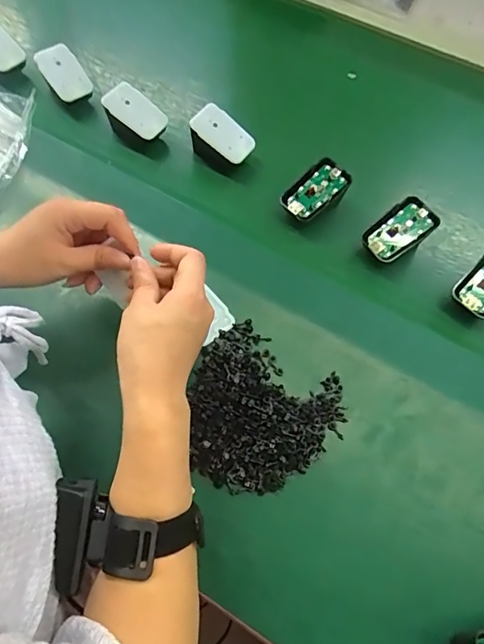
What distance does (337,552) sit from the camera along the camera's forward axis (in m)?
0.358

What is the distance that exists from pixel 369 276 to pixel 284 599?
303mm

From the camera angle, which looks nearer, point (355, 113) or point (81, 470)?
point (81, 470)

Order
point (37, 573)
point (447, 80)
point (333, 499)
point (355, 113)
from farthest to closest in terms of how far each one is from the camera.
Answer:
point (355, 113), point (447, 80), point (333, 499), point (37, 573)

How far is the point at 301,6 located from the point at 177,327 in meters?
0.536

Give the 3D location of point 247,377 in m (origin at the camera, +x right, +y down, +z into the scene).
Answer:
(0.005, 0.049, 0.403)

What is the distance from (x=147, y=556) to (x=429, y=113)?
2.091ft

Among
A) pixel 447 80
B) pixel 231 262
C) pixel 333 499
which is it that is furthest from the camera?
pixel 447 80

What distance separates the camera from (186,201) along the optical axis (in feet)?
1.668

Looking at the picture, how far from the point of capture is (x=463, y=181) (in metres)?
0.685

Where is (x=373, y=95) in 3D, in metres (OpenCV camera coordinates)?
(0.179, -0.309, 0.645)

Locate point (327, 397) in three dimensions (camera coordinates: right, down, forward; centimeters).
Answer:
(7.5, 6.7, 40.6)

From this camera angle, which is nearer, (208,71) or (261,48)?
(261,48)

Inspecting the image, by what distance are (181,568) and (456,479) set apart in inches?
9.35

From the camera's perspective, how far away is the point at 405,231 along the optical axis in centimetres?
46.9

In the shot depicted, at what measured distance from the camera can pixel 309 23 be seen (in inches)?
24.49

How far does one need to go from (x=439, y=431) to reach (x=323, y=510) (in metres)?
0.122

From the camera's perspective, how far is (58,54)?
515 mm

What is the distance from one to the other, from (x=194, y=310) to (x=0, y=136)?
33.7 centimetres

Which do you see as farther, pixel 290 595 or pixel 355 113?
pixel 355 113

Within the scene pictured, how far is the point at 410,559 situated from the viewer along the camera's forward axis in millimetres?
357

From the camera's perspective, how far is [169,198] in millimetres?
509

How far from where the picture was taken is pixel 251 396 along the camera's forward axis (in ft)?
1.288
